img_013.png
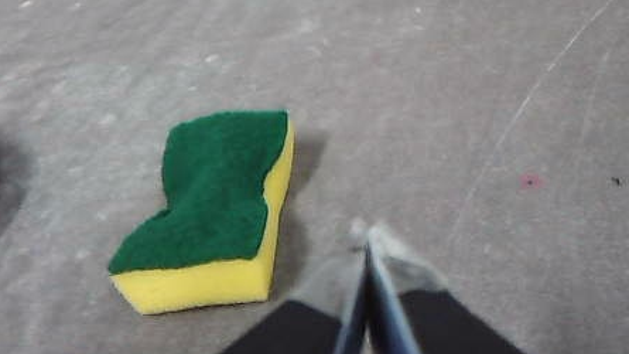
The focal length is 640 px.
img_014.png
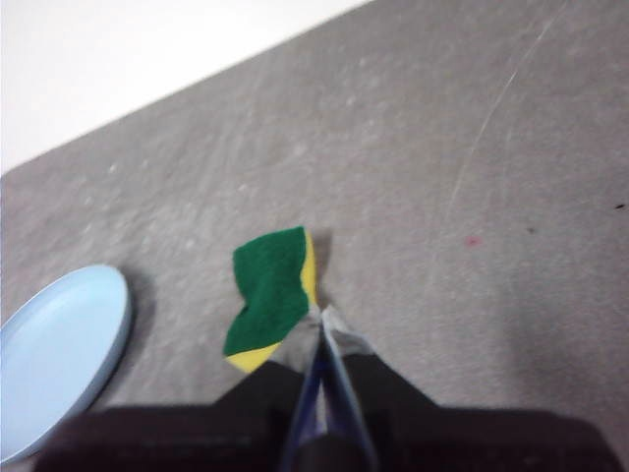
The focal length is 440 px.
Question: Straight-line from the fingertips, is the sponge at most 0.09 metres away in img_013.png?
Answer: nope

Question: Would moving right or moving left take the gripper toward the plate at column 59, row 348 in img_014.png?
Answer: left

